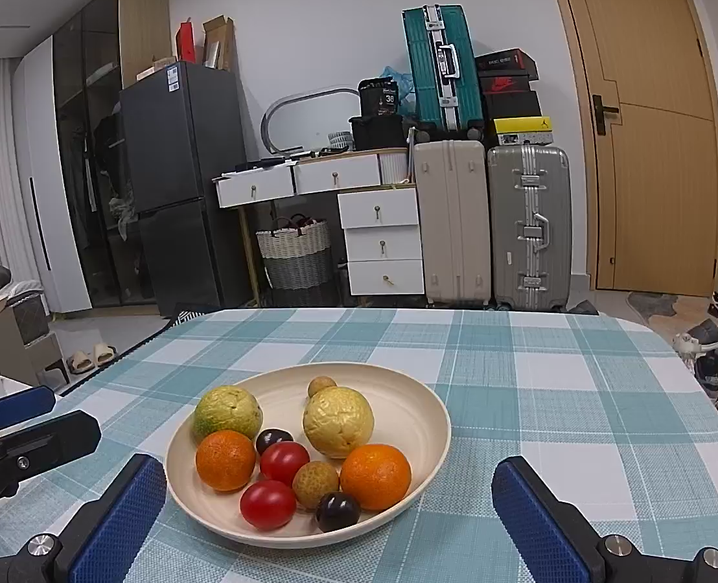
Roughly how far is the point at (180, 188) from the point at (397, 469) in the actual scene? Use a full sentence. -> Between the point at (180, 188) and the point at (397, 469), the distance is 2.03 meters.
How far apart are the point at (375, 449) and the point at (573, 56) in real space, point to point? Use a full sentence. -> From the point at (375, 449) to the point at (573, 56) it is 2.21 meters.
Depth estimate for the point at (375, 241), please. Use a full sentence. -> The point at (375, 241) lies at roughly 1.73 meters from the camera.
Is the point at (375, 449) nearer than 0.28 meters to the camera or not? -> yes
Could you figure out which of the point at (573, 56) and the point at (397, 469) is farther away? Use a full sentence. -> Checking the point at (573, 56) against the point at (397, 469), the farther from the camera turns out to be the point at (573, 56).
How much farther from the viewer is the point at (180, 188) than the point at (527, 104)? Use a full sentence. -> Behind the point at (527, 104), at a greater camera distance, sits the point at (180, 188), by 0.41 meters.
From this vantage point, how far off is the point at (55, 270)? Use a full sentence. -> The camera is separated from the point at (55, 270) by 2.50 meters.
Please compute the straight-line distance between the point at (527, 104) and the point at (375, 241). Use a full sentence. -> Measured in 3D, the distance from the point at (527, 104) to the point at (375, 241) is 0.93 meters.
